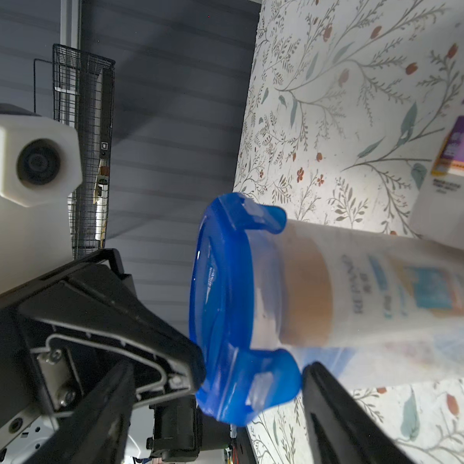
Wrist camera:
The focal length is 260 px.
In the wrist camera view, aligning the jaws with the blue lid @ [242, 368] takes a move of 0.006 meters right and 0.009 meters up.
